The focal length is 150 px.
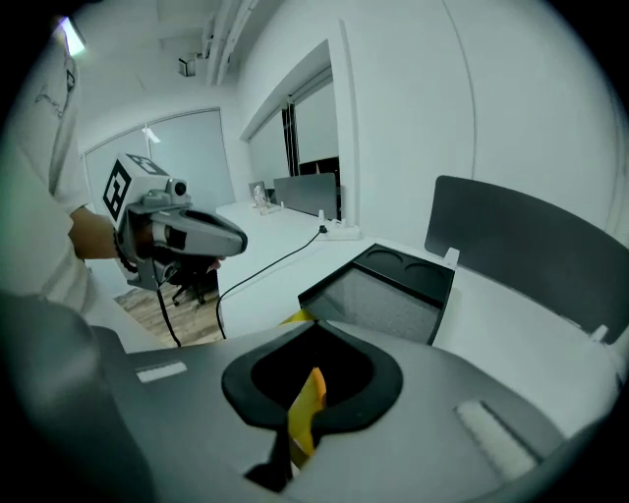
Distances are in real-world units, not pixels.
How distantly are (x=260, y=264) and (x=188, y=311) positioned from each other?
4.843ft

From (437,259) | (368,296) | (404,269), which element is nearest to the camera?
(368,296)

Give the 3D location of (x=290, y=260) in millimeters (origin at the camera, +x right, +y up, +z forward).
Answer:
(-87, -41, 493)

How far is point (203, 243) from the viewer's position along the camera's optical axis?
126 millimetres

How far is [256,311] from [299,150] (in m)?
1.36

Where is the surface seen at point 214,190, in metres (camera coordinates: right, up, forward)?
(-1.647, 0.950, 2.042)

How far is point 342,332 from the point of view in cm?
8.6

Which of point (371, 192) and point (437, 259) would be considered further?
point (371, 192)

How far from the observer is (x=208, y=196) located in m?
2.02

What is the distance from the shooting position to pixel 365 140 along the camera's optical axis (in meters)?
0.55

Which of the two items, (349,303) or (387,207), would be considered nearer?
(349,303)

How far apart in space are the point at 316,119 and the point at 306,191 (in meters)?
0.60

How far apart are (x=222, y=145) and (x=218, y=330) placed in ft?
8.41

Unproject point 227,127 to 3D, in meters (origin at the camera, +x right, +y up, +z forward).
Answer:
(-1.414, 1.937, 1.758)

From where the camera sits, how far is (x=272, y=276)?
0.43 meters

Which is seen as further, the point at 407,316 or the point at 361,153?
the point at 361,153

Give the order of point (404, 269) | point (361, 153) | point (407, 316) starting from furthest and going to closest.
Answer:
1. point (361, 153)
2. point (404, 269)
3. point (407, 316)

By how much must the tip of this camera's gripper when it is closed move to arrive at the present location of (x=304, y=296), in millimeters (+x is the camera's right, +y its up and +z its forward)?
(-14, -30, 145)

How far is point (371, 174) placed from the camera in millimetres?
594

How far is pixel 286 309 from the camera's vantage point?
1.032 feet

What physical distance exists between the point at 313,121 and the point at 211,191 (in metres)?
1.99

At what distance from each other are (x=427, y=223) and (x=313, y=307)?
20.33 inches

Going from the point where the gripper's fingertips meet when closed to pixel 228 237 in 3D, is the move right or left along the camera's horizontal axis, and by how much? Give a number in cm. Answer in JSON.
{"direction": "left", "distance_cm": 8.0}

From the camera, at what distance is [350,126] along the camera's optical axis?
1.775 feet

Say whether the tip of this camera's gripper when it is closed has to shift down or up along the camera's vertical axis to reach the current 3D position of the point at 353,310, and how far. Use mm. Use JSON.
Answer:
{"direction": "down", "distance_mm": 48}

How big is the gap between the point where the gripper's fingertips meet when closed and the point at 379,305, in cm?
16.9

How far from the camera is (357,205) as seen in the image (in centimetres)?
70.9
